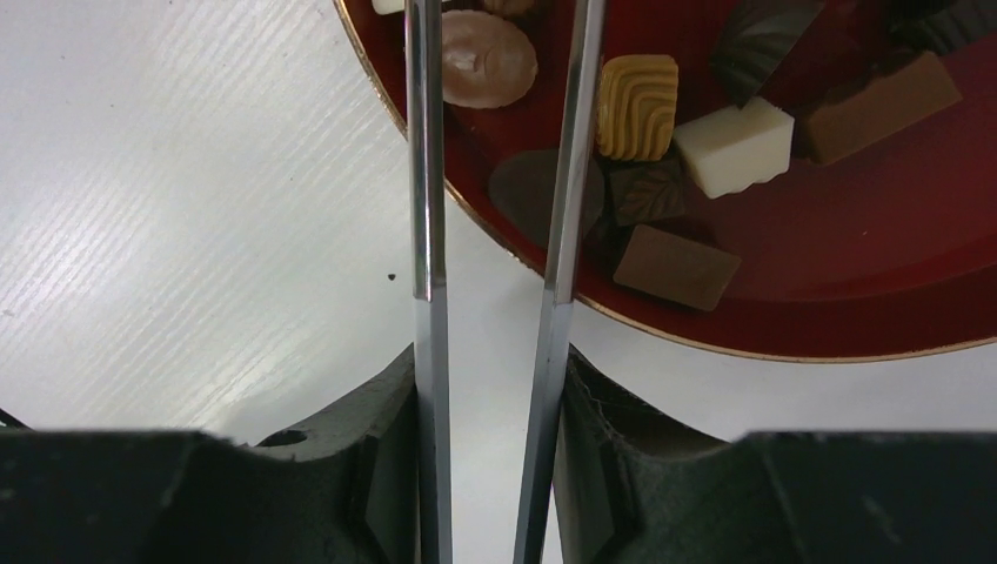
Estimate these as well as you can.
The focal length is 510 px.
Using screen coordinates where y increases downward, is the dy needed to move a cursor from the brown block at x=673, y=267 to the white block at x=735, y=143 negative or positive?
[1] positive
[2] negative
2
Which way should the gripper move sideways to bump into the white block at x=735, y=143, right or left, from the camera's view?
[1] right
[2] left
1
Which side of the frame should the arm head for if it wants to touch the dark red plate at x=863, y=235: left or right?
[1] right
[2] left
1
